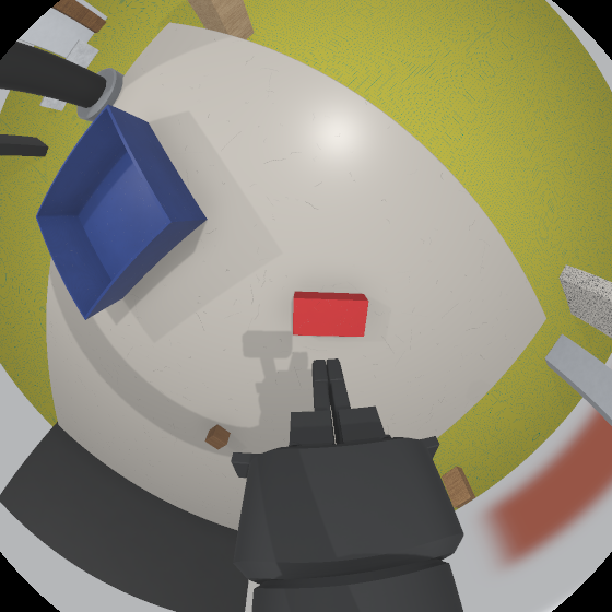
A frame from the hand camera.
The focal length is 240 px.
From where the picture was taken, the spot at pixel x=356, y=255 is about 0.270 m away.
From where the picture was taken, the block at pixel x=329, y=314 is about 0.267 m away.
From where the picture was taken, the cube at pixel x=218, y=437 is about 0.348 m away.
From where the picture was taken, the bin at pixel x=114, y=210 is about 0.243 m away.
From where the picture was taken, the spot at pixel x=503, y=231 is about 1.113 m away.
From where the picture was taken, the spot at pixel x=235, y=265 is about 0.275 m away.
